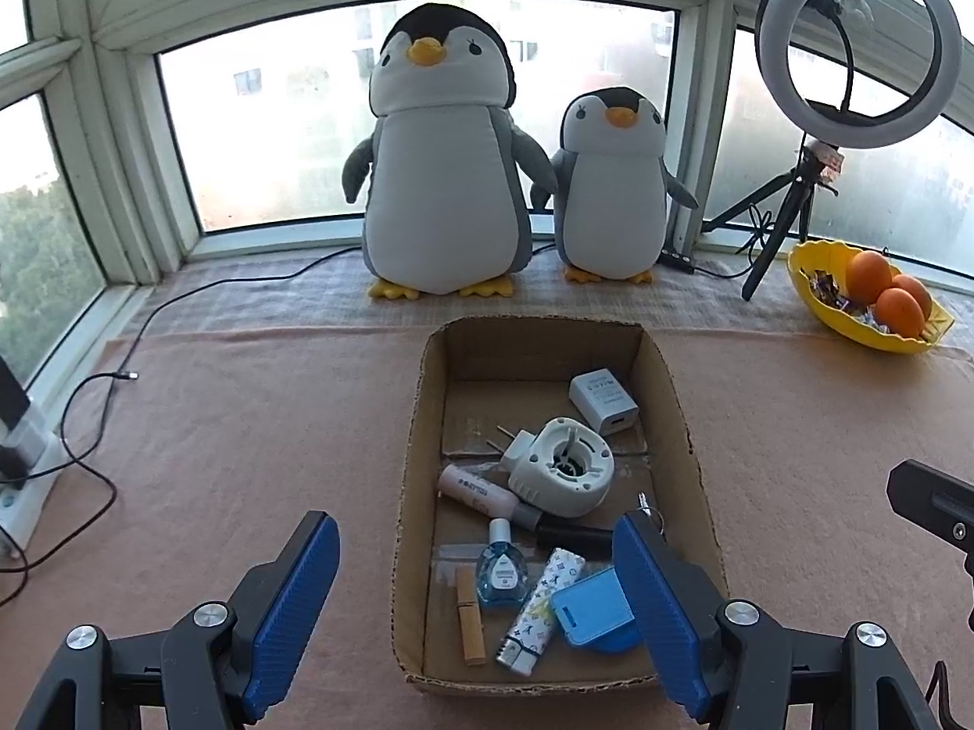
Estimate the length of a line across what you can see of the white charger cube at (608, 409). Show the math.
True size ~ 5.3 cm
Opposite edges: (581, 374), (623, 429)
Size in pixels = sqrt((623 - 581)**2 + (429 - 374)**2) = 69 px
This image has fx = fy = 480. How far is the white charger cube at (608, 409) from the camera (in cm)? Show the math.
Distance = focal length * true size / size in pixels = 480 * 5.3 / 69 = 36.9 cm
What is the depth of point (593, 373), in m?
0.369
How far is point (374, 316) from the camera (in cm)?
47.9
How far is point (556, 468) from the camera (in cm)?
30.7
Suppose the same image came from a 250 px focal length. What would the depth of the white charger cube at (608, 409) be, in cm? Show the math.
Distance = focal length * true size / size in pixels = 250 * 5.3 / 69 = 19.2 cm
